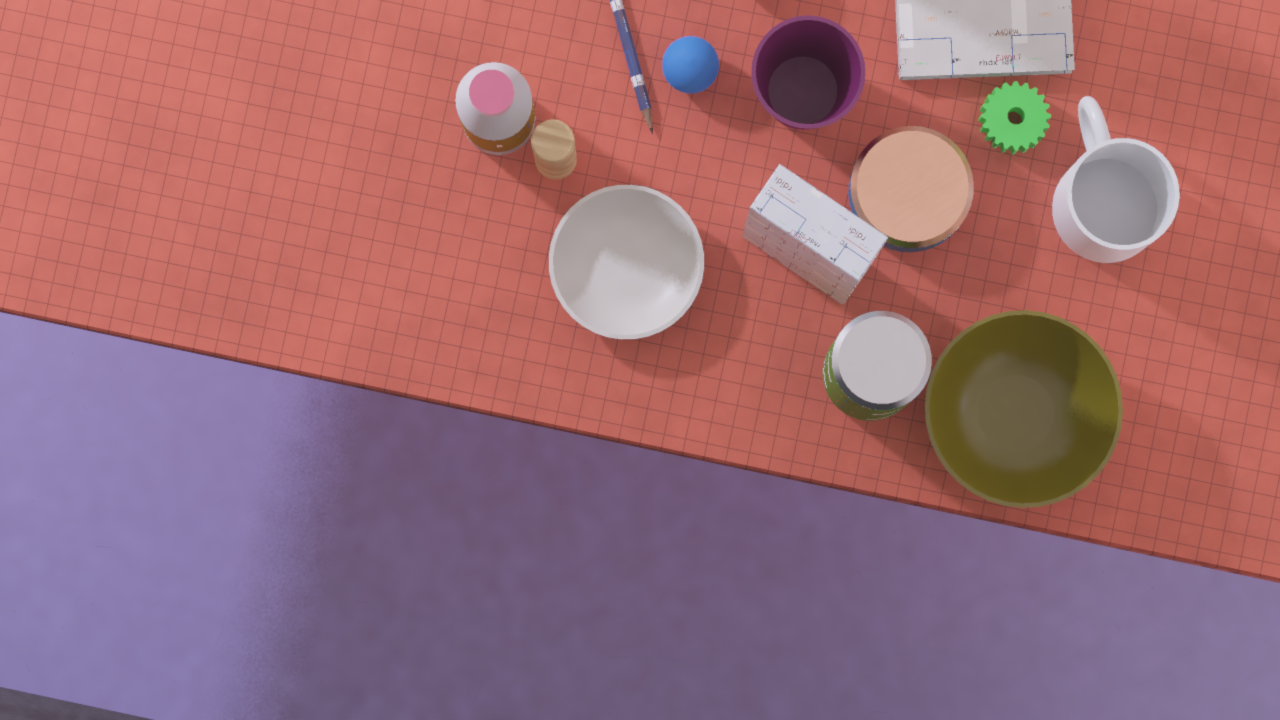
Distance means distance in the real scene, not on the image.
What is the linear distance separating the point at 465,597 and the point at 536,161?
818 millimetres

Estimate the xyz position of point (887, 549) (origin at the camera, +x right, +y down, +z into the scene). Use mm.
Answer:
(224, 171, 3057)

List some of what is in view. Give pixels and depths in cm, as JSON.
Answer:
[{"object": "can", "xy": [876, 365], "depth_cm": 223.1}, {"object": "box", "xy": [812, 234], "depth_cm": 219.5}]

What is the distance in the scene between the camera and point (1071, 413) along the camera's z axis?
234.4 cm

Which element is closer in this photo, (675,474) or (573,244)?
(573,244)

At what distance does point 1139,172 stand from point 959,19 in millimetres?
165

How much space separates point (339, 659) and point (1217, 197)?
1036mm

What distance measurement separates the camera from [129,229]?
2.36 meters

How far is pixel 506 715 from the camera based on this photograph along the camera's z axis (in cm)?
304.5

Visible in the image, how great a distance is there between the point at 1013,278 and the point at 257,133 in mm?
538

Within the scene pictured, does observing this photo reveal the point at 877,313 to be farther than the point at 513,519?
No

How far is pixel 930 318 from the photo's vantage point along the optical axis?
2.36 meters

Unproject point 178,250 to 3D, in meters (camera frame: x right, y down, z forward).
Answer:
(-0.322, -0.076, 2.360)

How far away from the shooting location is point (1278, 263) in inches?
92.90

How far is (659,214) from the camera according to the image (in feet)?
7.71

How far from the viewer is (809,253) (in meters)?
2.22

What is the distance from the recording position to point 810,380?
2353 millimetres
